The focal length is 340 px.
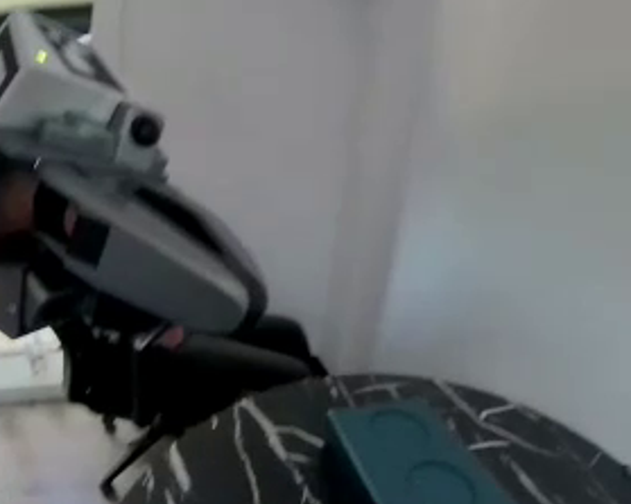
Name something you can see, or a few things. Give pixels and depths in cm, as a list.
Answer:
- container [415,468]: 30.7 cm

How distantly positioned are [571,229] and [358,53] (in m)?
1.170

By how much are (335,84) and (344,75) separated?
55 mm

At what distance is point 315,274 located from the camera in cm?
159.9

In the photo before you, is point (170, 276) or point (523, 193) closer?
point (170, 276)

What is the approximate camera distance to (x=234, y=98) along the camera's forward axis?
4.404ft

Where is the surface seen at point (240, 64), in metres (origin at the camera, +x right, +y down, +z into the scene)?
(-0.281, -0.739, 1.316)

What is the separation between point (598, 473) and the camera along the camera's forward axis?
14.70 inches

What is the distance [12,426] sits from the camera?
114.1 cm

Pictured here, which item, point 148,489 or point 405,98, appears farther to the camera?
point 405,98

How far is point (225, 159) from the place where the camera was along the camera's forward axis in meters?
1.392

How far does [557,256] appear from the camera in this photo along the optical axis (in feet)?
1.975

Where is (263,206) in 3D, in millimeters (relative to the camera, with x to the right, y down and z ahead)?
(-218, -195, 1478)

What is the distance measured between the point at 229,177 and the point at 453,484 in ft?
4.424

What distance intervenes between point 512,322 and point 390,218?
59.5 centimetres

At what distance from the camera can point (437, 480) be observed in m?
0.291

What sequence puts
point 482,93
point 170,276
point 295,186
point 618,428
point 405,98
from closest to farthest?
point 170,276 → point 618,428 → point 482,93 → point 405,98 → point 295,186

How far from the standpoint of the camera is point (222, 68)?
51.30 inches
